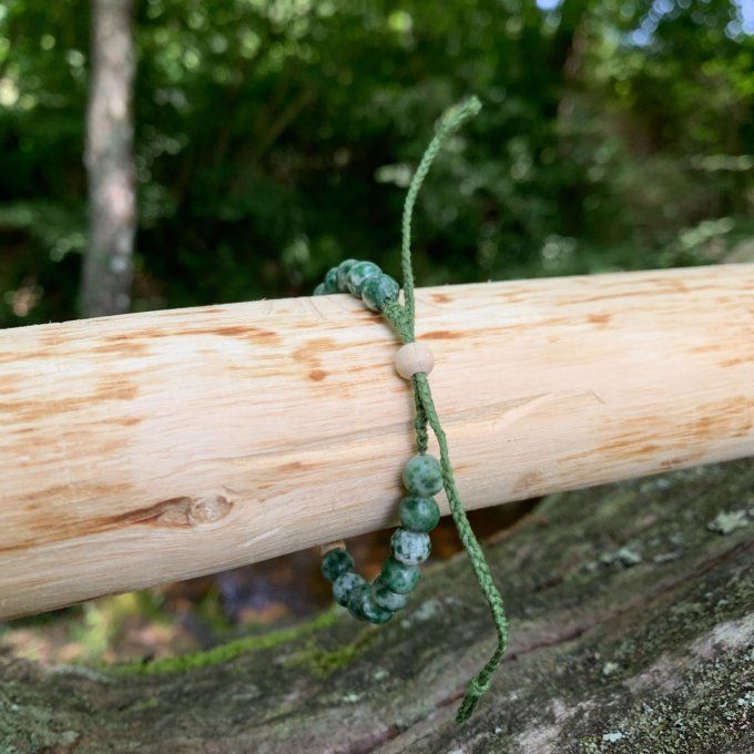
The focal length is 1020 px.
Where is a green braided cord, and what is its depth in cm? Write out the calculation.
Pixel: (428, 411)
Opposite edges: (441, 119), (468, 717)
Apparent size = sqrt((468 - 441)^2 + (717 - 119)^2) = 599 px
Actual size: about 11.6 cm
Depth = focal length * actual size / apparent size = 1020 * 11.6 / 599 = 19.8 cm
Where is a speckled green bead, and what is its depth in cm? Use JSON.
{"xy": [423, 476], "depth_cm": 19.0}
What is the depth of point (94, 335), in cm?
18.8
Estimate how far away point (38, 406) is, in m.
0.175
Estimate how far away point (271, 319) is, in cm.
20.0
